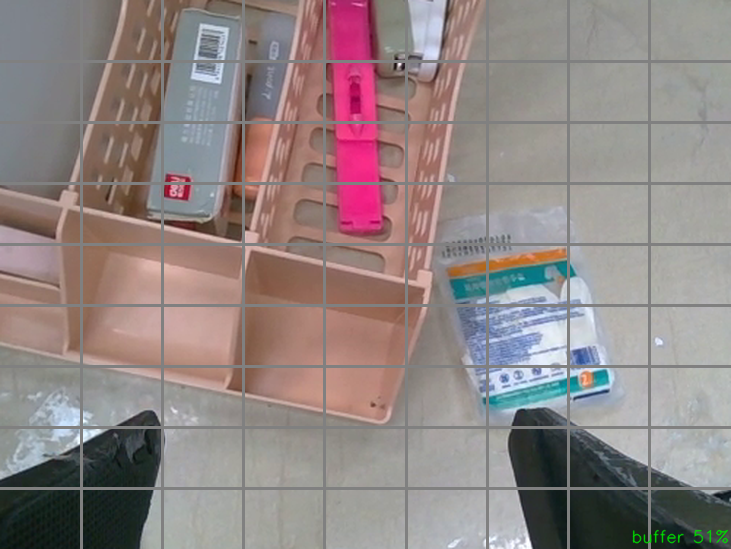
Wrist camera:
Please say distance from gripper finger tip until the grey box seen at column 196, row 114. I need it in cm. 22.5 cm.
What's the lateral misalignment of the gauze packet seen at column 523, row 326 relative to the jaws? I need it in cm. Right by 9.1 cm.
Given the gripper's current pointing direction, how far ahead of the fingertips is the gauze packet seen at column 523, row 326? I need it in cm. 16.4 cm.
